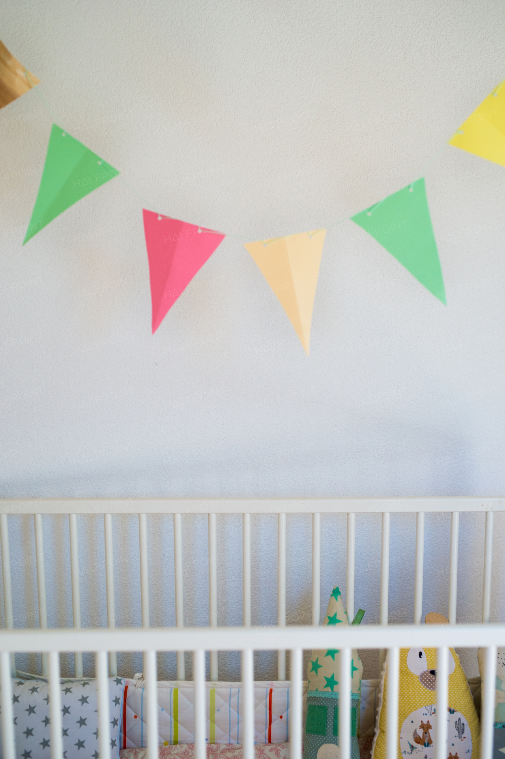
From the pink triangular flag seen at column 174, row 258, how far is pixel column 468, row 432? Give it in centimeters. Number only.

66

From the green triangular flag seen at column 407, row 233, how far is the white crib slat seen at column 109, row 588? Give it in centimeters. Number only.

83

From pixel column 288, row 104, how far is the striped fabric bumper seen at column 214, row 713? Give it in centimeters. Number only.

111

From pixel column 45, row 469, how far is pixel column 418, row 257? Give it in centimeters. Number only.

80

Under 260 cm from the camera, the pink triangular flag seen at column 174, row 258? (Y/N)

Y.

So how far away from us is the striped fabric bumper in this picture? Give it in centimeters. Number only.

126

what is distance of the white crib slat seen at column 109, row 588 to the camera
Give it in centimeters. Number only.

131

